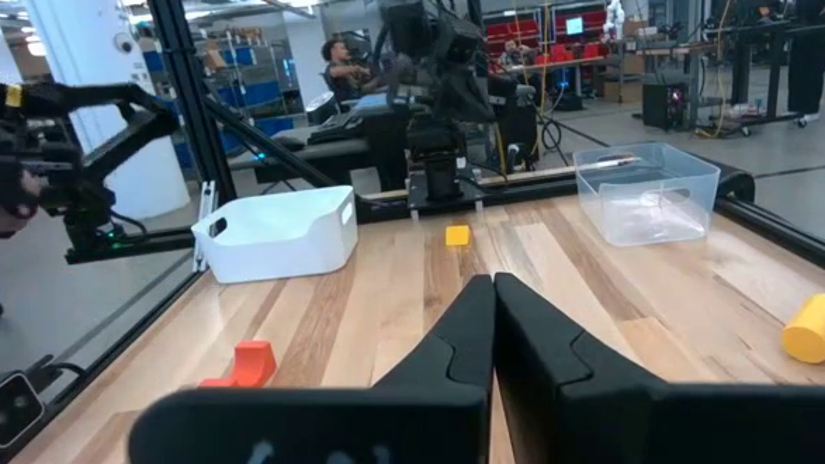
To push the yellow cylinder block located at (x=813, y=332) toward the orange block located at (x=253, y=355), should I put my hand on the left or right side of the yellow cylinder block located at (x=813, y=332), as seen from the camera?
A. right B. left
A. right
Moving sideways, through which edge could the orange block located at (x=253, y=355) leave the frame only after the longer trip: right or left?
A. right B. left
A. right
If you had to point to where the yellow cylinder block located at (x=813, y=332) isn't, would you point left or right of centre?
A. left B. right
A. left
